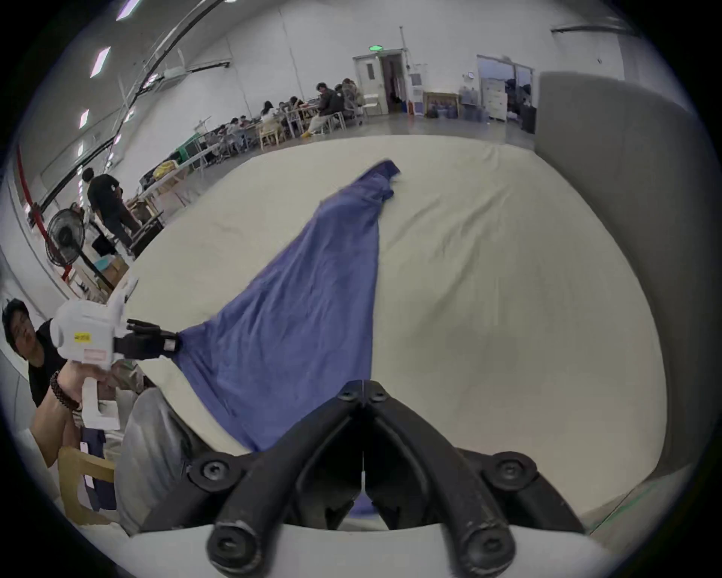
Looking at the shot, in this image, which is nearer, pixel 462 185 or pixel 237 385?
pixel 237 385

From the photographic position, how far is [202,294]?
41.3cm

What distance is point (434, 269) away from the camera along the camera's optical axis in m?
0.355

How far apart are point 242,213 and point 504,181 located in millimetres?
901

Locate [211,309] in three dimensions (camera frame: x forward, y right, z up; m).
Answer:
(0.378, -0.315, -0.042)

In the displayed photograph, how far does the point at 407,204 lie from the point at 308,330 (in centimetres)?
38.4

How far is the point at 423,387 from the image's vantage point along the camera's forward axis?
0.240 m

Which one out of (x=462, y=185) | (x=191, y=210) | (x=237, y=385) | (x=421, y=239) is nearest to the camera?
(x=237, y=385)

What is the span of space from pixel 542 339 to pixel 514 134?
5.892m

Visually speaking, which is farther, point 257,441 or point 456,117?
point 456,117

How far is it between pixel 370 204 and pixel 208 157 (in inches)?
339.17

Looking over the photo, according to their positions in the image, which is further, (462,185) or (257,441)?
(462,185)

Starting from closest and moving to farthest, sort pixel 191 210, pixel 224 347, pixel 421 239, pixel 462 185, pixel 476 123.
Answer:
pixel 224 347, pixel 421 239, pixel 462 185, pixel 191 210, pixel 476 123

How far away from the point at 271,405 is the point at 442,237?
16.42 inches

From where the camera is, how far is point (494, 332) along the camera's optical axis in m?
0.266

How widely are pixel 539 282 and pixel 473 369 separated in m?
0.218

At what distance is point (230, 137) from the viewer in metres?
4.396

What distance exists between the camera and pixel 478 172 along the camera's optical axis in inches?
23.44

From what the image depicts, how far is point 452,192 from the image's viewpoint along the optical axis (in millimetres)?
518

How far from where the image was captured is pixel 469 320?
0.285 m

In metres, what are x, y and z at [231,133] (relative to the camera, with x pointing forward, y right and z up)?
(4.295, -3.693, 4.439)

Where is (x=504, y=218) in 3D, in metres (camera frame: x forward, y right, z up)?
(0.420, 0.343, 0.168)

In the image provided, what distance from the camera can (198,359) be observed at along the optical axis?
0.301 metres
